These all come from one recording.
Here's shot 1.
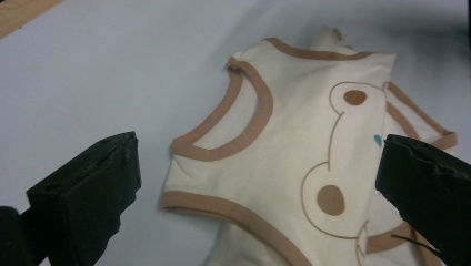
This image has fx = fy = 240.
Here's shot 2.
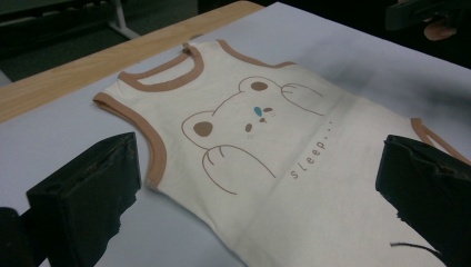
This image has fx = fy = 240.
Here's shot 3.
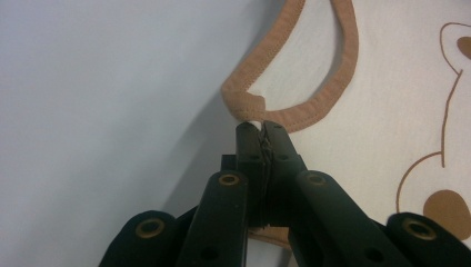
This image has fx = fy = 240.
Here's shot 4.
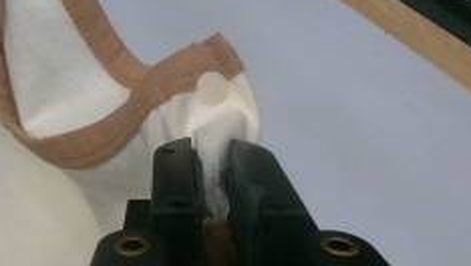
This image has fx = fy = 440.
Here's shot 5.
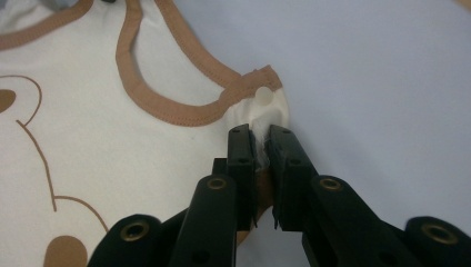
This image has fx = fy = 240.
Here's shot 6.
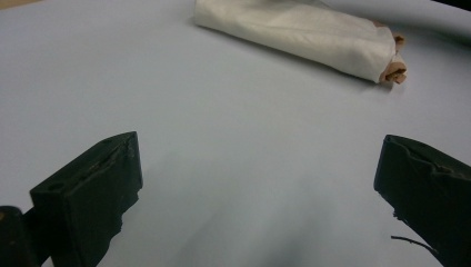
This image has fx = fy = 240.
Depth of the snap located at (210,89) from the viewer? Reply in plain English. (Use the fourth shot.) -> Its depth is about 10.4 centimeters.
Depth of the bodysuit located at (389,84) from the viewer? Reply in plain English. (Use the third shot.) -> About 16.5 centimeters from the camera.
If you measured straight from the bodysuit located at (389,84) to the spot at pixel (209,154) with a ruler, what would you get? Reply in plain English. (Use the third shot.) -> Around 13.2 centimeters, point to point.
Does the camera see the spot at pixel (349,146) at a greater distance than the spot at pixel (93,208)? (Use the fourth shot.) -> yes
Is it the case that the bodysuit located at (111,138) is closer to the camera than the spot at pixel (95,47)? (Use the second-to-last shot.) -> yes
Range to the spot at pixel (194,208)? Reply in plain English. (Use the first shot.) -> I'd estimate 17.4 centimeters.
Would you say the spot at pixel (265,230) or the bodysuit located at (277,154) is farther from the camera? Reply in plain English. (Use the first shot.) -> The more distant is the bodysuit located at (277,154).
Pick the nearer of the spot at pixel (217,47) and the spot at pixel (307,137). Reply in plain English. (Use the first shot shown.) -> The spot at pixel (307,137), it seems.
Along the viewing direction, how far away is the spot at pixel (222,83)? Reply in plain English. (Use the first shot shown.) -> Roughly 25.3 centimeters from the viewpoint.
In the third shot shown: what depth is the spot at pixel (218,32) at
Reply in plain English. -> Around 18.0 centimeters.
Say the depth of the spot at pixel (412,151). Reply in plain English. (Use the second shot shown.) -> Its depth is about 7.2 centimeters.
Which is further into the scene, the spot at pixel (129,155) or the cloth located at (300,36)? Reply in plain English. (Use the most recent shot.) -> The more distant is the cloth located at (300,36).
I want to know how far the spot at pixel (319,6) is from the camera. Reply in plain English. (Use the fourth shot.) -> Somewhere near 42.4 centimeters.
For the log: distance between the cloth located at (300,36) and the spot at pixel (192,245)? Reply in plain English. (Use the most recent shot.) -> I'd say 20.9 centimeters.
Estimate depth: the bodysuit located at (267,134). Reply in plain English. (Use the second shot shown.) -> About 27.2 centimeters from the camera.
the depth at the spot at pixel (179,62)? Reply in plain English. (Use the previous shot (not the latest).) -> 18.0 centimeters.
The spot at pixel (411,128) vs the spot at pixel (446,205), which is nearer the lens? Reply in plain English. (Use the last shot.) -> the spot at pixel (446,205)
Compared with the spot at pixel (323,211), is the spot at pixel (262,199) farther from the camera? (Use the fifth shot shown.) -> yes
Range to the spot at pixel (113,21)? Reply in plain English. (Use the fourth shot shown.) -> 34.6 centimeters or so.
